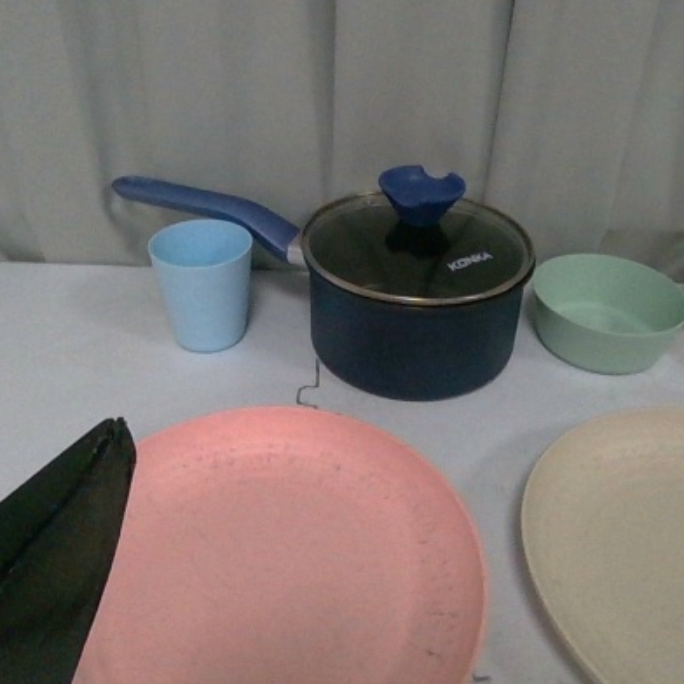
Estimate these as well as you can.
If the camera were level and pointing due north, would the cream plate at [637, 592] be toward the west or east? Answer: east
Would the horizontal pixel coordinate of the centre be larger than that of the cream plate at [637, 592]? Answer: no
